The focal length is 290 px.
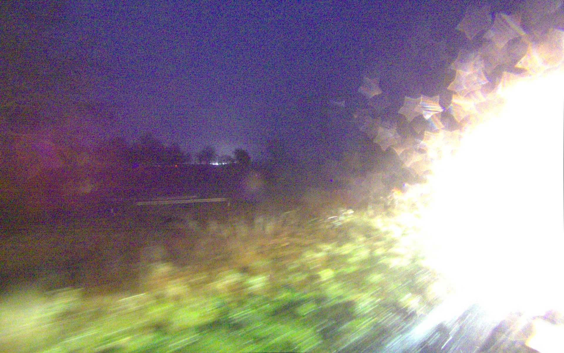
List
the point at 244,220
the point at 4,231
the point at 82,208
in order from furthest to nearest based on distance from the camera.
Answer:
the point at 82,208, the point at 4,231, the point at 244,220

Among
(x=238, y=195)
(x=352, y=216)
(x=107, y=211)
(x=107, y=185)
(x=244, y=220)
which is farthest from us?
(x=107, y=185)

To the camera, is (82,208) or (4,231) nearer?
(4,231)

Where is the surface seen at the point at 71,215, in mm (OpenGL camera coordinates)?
(-19272, -3771, -27215)

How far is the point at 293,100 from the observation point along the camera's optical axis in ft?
7.79

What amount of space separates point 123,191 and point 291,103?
212 ft

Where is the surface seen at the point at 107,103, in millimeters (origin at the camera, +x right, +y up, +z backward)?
(-12908, 5039, -22018)

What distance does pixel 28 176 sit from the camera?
2209cm

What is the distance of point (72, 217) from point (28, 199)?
4775 millimetres

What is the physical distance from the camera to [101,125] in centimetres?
1948

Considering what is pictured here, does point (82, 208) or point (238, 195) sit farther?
point (238, 195)

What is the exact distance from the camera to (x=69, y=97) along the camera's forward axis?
1974cm

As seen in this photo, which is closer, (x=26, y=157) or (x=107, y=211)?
(x=26, y=157)

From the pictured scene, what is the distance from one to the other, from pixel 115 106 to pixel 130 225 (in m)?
9.19

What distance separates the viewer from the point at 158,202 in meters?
30.7

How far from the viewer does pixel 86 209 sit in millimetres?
32387

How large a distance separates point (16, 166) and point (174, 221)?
15330mm

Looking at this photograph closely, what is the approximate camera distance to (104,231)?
813 inches

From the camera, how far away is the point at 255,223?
17035 mm

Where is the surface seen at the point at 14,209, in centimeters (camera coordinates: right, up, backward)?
(-1706, -226, -1885)

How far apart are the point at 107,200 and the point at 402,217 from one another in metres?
38.6

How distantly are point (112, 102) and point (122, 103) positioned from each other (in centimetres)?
62

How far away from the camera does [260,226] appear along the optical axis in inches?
605
